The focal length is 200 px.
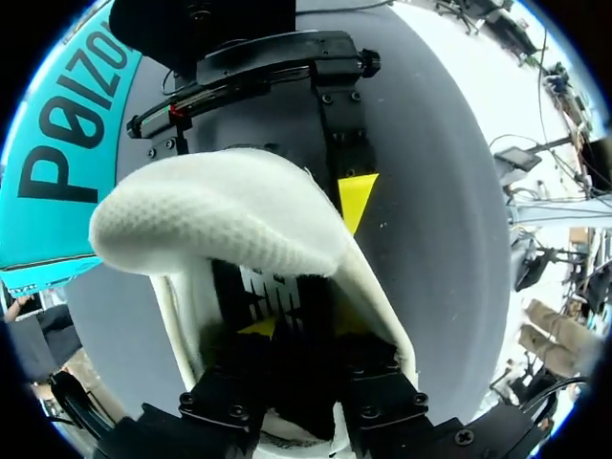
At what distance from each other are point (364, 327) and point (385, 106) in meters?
0.16

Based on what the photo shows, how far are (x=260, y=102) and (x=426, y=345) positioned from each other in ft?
0.81

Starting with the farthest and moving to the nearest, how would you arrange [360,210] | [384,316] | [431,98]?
[431,98] > [360,210] > [384,316]

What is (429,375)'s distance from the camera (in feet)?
0.44

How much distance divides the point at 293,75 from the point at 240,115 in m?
0.07

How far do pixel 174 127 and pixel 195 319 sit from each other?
0.10 meters

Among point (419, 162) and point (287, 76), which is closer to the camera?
point (287, 76)

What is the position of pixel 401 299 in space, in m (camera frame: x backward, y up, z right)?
(-0.134, -0.049, 0.071)

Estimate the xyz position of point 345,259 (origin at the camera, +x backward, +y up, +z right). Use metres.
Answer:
(-0.067, -0.008, 0.013)

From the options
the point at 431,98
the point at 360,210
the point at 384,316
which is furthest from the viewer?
the point at 431,98

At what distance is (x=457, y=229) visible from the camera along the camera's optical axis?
0.13m

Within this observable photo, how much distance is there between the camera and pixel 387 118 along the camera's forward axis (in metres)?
0.13

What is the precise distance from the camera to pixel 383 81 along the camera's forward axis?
13.1cm

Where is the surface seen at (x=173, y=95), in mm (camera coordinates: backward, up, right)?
(-71, 75, -71)

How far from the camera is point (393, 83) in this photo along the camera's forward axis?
0.13m

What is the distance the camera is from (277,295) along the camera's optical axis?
0.10 metres

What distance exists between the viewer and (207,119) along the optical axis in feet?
0.45

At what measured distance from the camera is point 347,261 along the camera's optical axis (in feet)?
0.22

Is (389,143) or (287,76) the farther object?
(389,143)

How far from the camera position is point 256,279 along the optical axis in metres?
0.10

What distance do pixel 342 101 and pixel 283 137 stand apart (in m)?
0.07

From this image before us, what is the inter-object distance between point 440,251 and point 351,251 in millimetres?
110

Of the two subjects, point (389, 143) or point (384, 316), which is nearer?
point (384, 316)
